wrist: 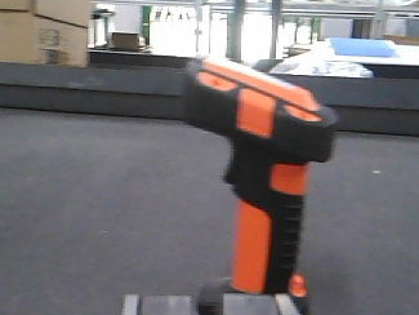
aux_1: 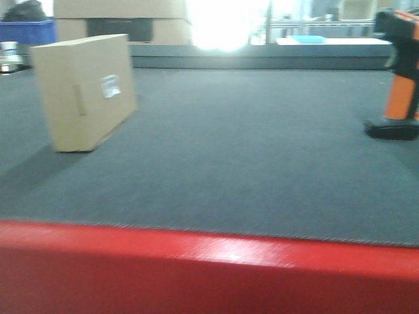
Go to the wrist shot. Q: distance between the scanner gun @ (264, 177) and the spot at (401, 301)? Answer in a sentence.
The 3D distance between the scanner gun @ (264, 177) and the spot at (401, 301) comes to 7.1 inches.
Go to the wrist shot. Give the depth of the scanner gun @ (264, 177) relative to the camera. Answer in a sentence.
The depth of the scanner gun @ (264, 177) is 15.5 inches.
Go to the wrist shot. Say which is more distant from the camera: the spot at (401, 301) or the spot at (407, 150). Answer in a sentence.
Measured from the camera, the farther of the spot at (401, 301) and the spot at (407, 150) is the spot at (407, 150).
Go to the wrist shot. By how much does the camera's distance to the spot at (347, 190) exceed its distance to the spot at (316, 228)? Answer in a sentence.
The front-to-back separation from the spot at (316, 228) back to the spot at (347, 190) is 4.5 inches.
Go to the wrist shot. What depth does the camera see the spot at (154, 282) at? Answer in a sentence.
The distance between the lens and the spot at (154, 282) is 20.1 inches.
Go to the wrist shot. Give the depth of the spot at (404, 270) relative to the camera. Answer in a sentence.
Measured from the camera, the spot at (404, 270) is 21.6 inches away.
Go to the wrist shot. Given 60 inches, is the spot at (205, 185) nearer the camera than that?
yes
